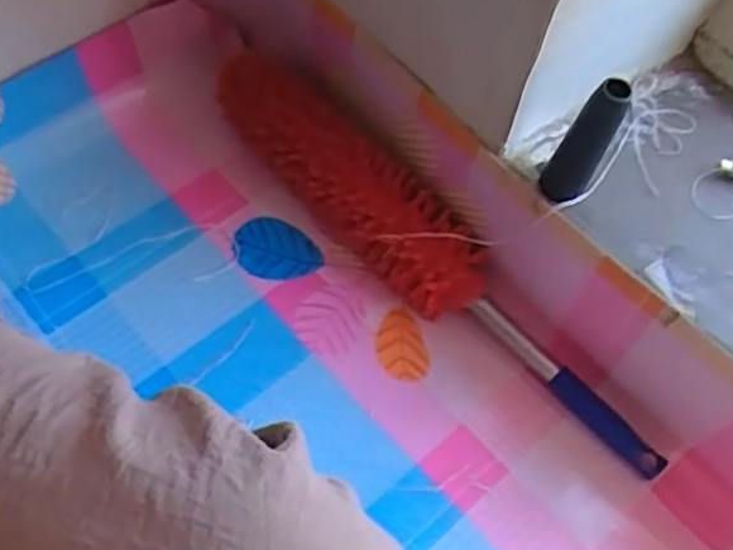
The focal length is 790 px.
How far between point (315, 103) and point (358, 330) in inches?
9.66

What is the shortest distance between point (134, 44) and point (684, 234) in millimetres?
558

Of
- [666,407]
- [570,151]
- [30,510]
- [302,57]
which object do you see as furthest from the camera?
[302,57]

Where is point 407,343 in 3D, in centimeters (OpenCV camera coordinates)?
(3.9, 6.4, 74.6)

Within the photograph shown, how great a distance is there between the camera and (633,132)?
2.122 feet

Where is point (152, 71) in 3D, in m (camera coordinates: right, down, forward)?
(-0.223, -0.212, 0.823)

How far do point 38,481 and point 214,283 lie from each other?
1.748 feet

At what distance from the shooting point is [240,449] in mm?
240

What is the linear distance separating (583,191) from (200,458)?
45.3cm

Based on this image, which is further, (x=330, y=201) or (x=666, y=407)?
(x=330, y=201)

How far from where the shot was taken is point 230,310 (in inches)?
29.79

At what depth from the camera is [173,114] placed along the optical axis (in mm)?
837

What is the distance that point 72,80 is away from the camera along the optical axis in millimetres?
772

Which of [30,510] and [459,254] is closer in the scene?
[30,510]

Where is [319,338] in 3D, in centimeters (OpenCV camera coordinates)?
(-4.5, 6.0, 75.4)

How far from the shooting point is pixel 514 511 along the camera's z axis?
0.66 meters

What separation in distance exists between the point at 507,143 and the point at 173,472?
0.48 m

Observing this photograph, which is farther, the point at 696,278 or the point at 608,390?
the point at 608,390

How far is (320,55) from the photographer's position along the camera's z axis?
0.82 meters

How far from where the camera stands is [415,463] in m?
0.68

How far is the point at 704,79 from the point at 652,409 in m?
0.28

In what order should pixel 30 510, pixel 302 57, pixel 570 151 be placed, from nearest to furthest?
pixel 30 510 < pixel 570 151 < pixel 302 57

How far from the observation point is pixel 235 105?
33.10 inches
